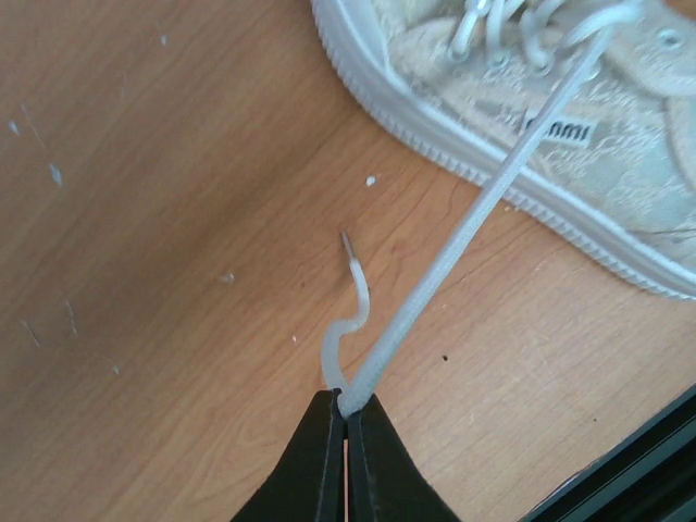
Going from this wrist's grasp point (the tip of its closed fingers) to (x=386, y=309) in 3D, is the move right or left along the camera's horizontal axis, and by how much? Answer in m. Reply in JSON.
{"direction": "right", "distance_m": 0.022}

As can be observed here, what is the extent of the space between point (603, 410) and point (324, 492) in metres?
0.210

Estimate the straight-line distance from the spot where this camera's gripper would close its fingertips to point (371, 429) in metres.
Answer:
0.022

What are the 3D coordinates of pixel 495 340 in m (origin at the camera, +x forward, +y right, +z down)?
(0.222, 0.079, 0.041)

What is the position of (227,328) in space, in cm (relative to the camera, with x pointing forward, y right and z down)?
(24.1, -6.6, 3.7)

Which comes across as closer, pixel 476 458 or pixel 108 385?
pixel 476 458

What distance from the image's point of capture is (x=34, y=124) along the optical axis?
249mm

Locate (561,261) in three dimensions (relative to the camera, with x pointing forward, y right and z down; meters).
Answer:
(0.215, 0.111, -0.001)

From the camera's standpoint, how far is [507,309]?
220mm

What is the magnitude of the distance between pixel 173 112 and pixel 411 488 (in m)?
0.238

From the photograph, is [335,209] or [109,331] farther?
[109,331]

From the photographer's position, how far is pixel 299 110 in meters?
0.228

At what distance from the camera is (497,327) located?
22.1cm

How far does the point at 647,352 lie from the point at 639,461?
5.6 cm

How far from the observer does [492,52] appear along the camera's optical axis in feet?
0.534

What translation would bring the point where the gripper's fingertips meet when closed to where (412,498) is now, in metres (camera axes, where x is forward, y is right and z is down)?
(-0.040, 0.008, -0.004)

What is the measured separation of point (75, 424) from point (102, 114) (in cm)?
18.7

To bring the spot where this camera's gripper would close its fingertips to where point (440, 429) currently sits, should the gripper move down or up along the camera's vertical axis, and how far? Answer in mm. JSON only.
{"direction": "down", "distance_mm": 55}

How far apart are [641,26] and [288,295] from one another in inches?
7.37

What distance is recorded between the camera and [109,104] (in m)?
0.242

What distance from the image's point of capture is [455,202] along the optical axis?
22.0 cm

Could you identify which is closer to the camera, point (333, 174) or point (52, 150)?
point (333, 174)

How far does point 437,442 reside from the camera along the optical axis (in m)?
0.229

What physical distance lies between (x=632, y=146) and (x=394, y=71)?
9.5 centimetres

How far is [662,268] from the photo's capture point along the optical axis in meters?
0.171
